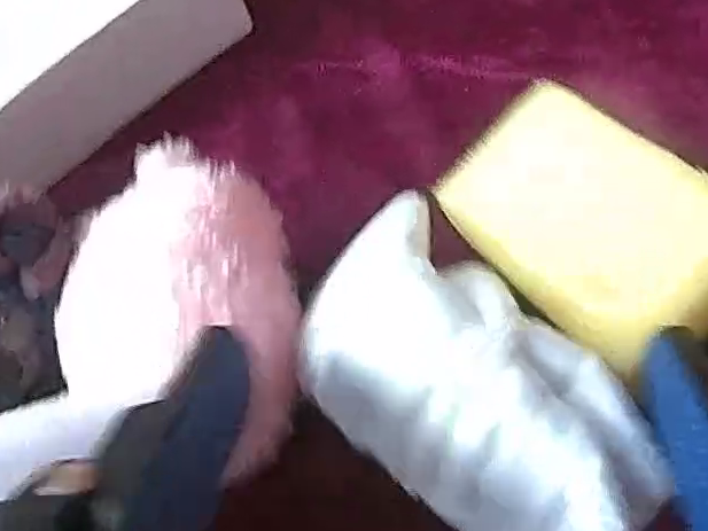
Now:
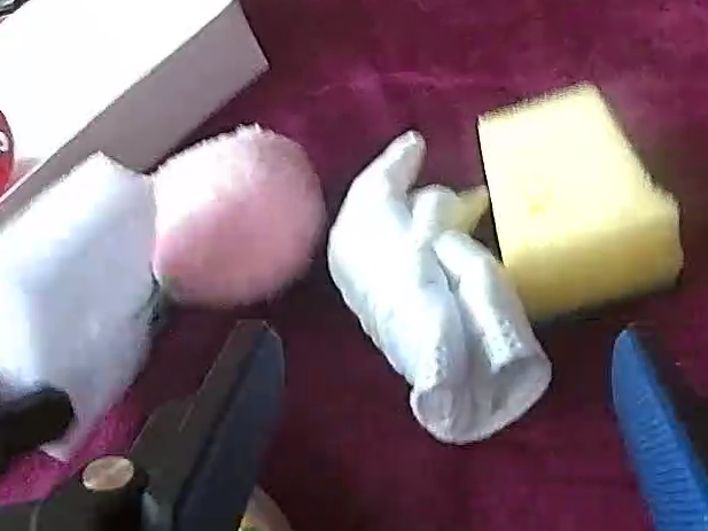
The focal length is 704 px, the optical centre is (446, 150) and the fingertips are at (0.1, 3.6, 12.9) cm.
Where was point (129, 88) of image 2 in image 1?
[85, 41]
